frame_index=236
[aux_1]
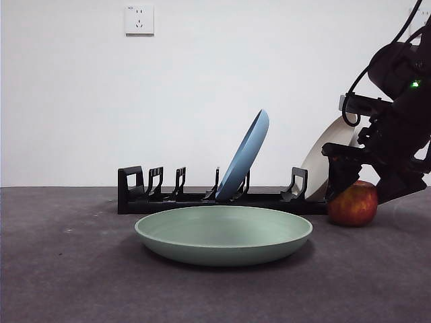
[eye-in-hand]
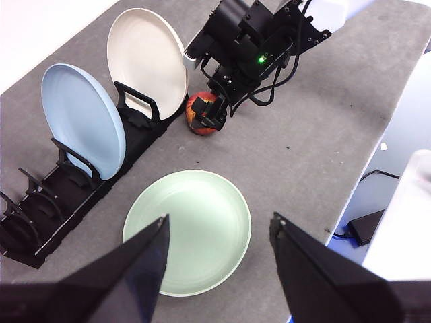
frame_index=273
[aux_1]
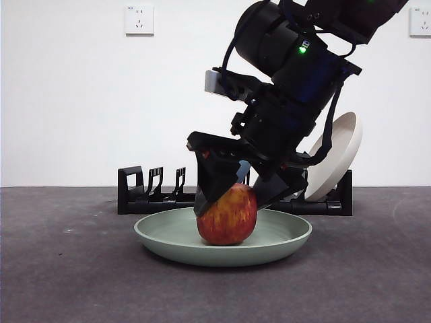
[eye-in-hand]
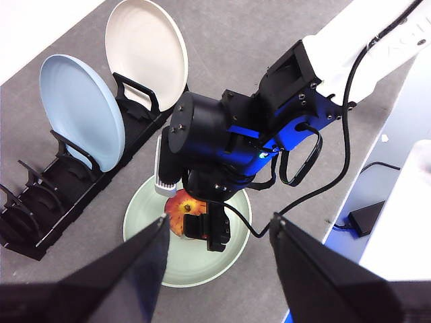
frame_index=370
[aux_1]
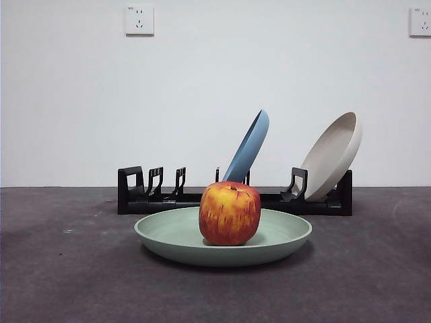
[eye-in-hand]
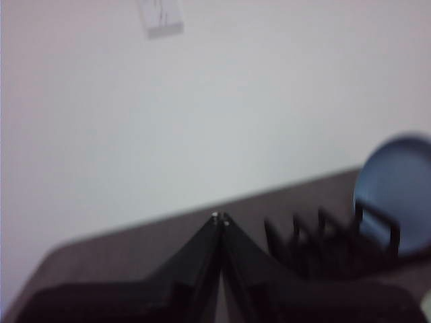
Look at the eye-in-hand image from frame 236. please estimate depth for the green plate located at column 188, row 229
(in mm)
roughly 495 mm
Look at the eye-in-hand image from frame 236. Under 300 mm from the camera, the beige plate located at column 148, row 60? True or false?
false
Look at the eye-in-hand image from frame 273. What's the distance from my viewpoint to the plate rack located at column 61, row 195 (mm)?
roughly 532 mm
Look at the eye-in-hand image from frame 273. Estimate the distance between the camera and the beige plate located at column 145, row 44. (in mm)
roughly 568 mm
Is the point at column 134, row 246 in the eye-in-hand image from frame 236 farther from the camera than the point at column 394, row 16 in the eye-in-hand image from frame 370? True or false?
false
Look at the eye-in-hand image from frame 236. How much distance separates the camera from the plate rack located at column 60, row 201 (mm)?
roughly 537 mm
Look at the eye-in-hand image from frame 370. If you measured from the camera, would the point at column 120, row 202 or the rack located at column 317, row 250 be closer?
the rack located at column 317, row 250
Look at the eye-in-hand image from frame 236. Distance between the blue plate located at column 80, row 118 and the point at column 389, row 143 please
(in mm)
roughly 1290 mm
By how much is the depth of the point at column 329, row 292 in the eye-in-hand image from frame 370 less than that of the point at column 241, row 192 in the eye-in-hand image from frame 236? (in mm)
466 mm
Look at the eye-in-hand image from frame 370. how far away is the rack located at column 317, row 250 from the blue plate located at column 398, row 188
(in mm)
roughly 169 mm
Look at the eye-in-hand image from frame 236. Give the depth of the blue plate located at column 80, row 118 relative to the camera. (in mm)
roughly 535 mm
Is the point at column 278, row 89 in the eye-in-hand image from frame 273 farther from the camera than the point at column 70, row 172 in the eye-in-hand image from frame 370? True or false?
false
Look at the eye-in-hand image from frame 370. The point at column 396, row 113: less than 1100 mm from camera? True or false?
true
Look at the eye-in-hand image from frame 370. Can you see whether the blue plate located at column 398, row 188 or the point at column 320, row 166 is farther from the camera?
the point at column 320, row 166
